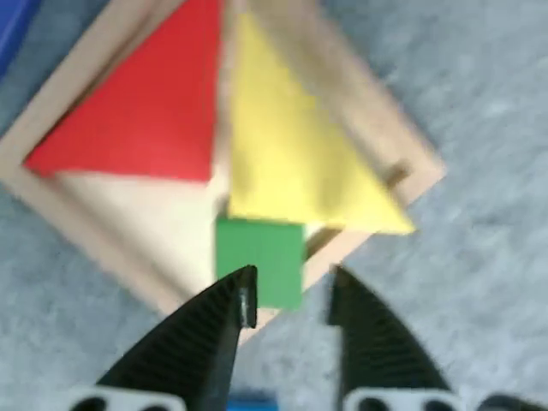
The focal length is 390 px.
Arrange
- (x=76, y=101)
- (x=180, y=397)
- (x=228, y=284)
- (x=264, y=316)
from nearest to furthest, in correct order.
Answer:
(x=180, y=397)
(x=228, y=284)
(x=76, y=101)
(x=264, y=316)

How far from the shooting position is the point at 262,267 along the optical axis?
158 millimetres

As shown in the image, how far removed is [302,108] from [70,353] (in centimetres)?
15.4

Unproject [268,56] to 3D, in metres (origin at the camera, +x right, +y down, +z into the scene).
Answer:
(-0.005, -0.050, 0.131)

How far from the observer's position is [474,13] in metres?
0.132

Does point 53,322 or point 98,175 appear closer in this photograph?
point 98,175

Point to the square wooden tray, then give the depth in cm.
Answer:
(411, 167), 14.5 cm

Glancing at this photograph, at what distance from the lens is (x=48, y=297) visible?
0.170m

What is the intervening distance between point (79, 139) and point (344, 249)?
0.353 ft

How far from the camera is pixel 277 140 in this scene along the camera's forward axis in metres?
0.140

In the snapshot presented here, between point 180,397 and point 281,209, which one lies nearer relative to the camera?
point 180,397

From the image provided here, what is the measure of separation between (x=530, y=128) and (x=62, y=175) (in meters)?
0.178

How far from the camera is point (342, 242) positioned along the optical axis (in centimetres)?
15.4

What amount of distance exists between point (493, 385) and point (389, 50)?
0.164m

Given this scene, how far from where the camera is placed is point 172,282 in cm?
16.4

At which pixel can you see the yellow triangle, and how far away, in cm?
(291, 153), 14.1 cm

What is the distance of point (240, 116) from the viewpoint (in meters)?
0.137

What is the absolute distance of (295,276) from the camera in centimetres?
15.8

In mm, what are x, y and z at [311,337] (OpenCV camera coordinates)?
(12, 61, 178)
